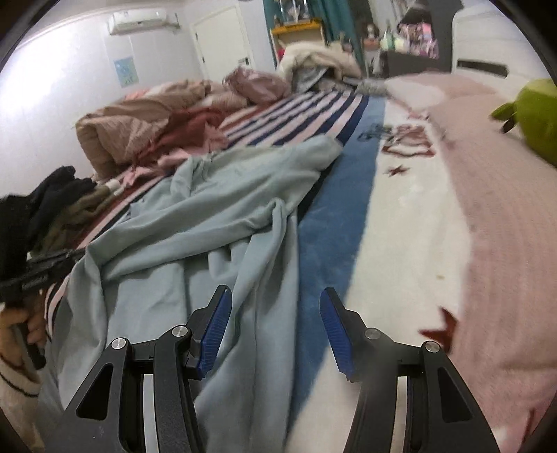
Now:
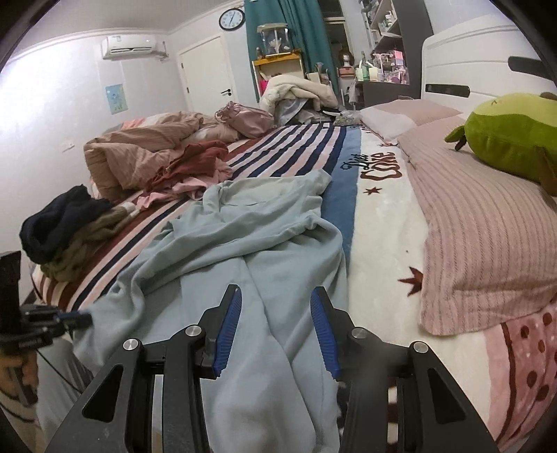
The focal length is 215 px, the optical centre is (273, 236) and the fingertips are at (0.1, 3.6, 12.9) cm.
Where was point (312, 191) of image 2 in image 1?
[301, 164]
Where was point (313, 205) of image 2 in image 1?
[298, 185]
